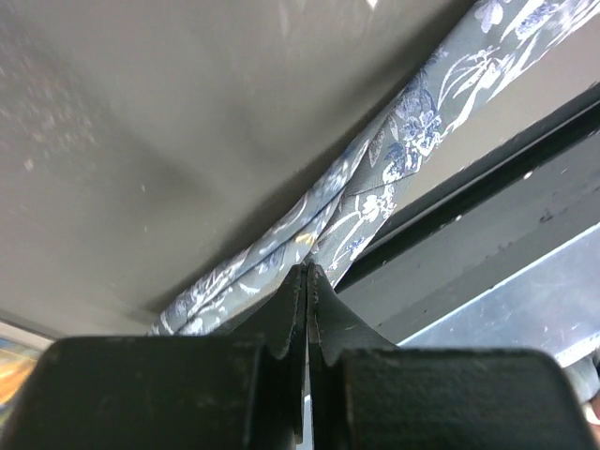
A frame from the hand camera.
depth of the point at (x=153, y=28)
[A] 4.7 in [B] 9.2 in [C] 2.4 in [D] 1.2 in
[A] 4.7 in
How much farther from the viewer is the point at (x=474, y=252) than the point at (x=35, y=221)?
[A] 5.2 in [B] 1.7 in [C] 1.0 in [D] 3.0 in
[A] 5.2 in
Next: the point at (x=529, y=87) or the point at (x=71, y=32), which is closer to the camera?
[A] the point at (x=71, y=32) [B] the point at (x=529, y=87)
[A] the point at (x=71, y=32)
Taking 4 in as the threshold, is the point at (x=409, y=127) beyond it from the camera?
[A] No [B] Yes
[B] Yes
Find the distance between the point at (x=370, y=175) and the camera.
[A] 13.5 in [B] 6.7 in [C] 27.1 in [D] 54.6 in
[B] 6.7 in
